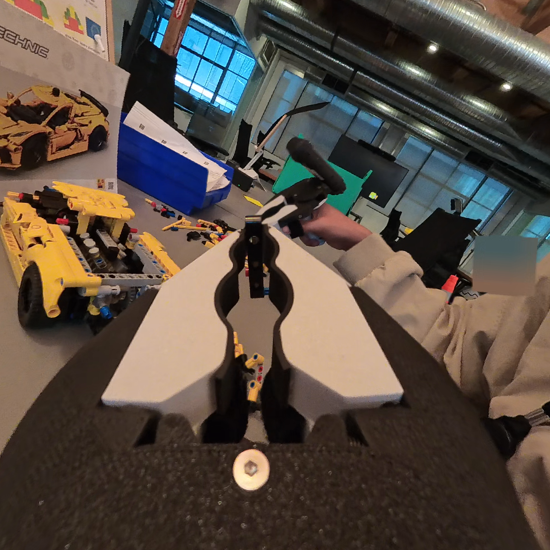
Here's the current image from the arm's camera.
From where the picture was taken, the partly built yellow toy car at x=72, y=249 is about 23 centimeters away.
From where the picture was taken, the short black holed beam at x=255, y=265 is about 14 centimeters away.
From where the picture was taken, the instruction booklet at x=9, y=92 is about 28 centimeters away.
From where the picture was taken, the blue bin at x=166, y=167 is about 55 centimeters away.
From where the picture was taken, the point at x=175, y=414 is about 6 centimeters away.
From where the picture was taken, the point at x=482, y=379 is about 39 centimeters away.
